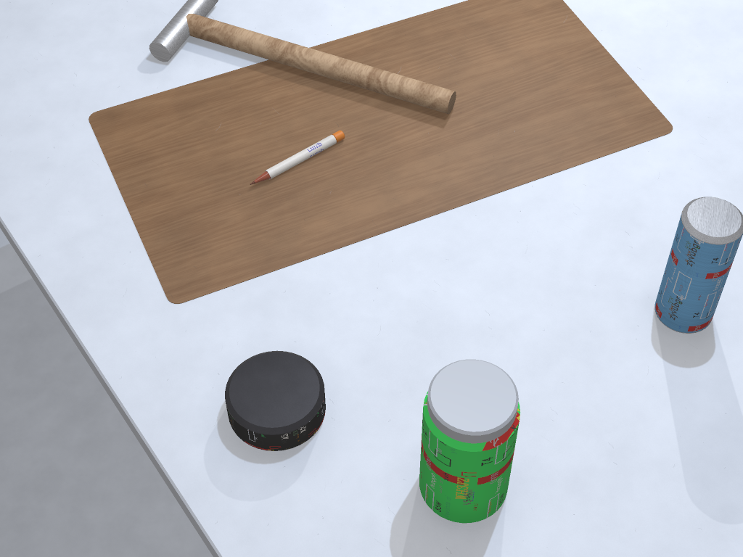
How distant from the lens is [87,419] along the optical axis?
1.784 meters

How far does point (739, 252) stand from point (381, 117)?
1.289ft

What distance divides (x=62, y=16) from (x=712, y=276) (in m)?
0.798

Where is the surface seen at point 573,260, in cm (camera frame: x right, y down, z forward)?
(19.4, -1.8, 115.4)

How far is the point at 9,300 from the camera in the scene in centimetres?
192.4

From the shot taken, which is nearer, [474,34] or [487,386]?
[487,386]

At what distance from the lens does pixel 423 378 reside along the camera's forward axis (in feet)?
3.506

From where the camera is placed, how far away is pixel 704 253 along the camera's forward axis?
1007 millimetres

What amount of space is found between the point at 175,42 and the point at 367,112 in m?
0.232

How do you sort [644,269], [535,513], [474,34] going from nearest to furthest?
[535,513] < [644,269] < [474,34]

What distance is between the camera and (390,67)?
1327 mm

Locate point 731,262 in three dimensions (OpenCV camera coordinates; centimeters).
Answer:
(30.7, -1.3, 102.8)

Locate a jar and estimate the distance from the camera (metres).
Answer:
[468,440], 0.879 metres

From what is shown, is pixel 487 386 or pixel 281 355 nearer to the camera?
pixel 487 386

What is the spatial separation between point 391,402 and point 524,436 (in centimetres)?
11.9

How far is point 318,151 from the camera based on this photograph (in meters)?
1.237

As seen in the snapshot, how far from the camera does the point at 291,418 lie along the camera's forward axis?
39.48 inches

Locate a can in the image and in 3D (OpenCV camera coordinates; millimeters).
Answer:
(276,400), at (-80, 103, 1014)

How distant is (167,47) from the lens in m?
1.315
